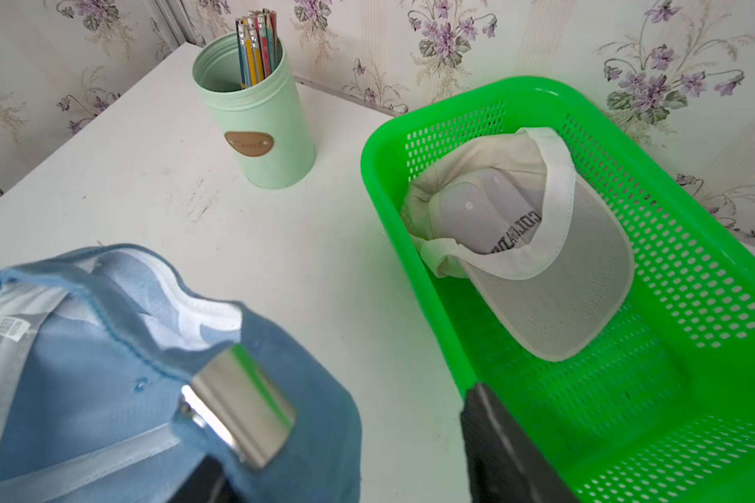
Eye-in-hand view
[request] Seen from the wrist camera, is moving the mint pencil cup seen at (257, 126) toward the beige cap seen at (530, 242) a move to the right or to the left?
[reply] right
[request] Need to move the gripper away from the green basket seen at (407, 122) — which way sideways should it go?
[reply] left
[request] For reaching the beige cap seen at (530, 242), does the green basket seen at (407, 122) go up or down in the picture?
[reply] down
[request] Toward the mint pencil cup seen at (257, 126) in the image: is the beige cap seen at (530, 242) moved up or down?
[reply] up
